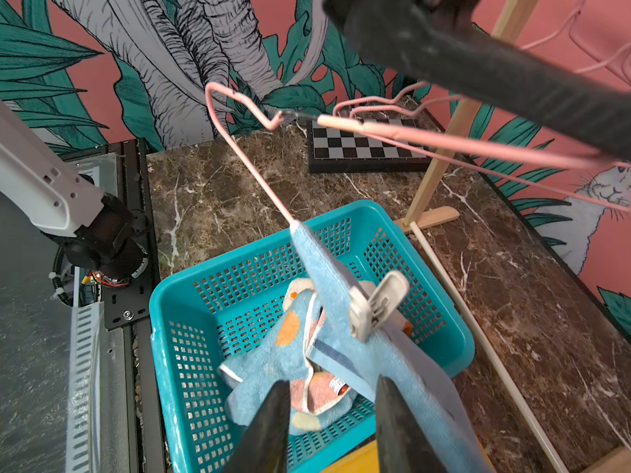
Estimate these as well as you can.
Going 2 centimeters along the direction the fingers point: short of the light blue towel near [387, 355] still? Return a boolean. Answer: true
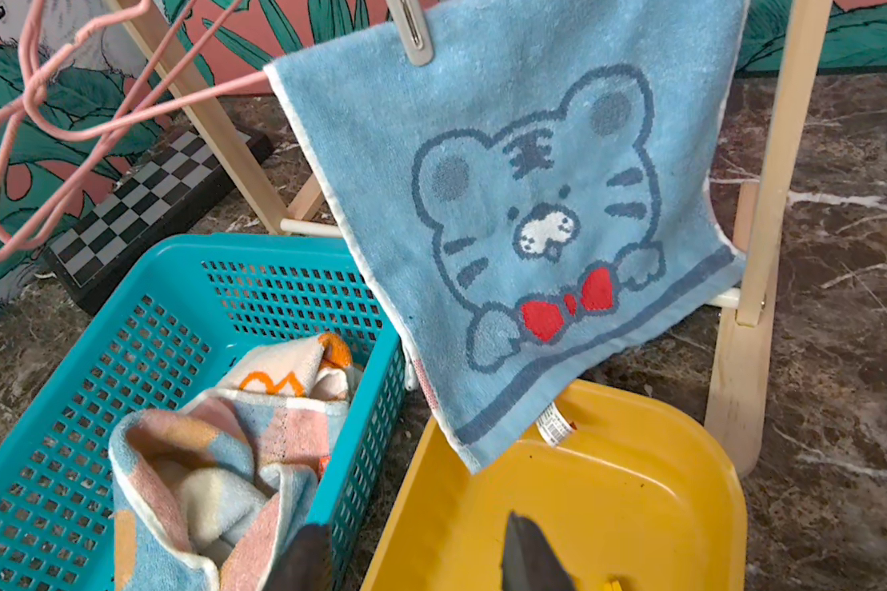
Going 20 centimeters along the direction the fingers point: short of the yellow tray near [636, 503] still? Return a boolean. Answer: false
